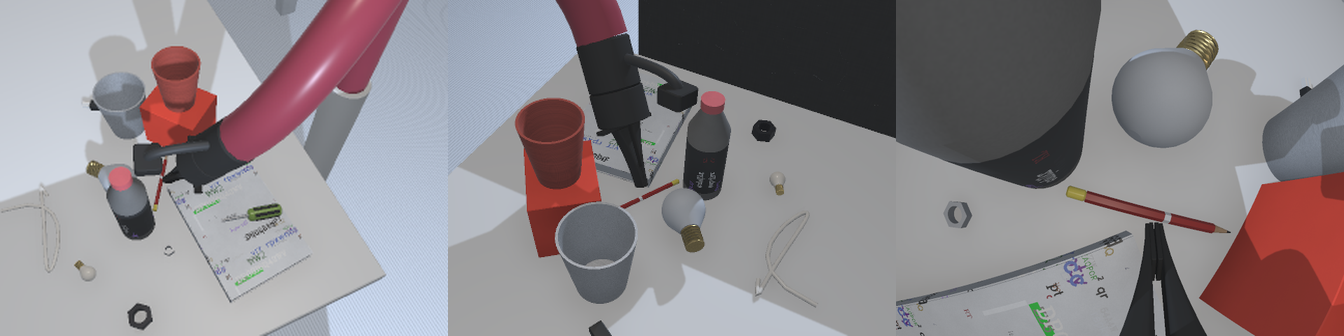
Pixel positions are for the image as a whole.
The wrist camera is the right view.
Hey, which is nearer the camera, the box near [1301, 256] or the pencil near [1141, 210]?
box
Could you figure out which of the cup near [1334, 130] and the nut near [951, 217] is farther away?
nut
At what distance from the camera does the bulb near [1166, 91] appear, in millimeters? Leave out the unit.
103
Does pixel [1203, 257] appear deeper in the image than the bottle near [977, 79]? (Y/N)
Y
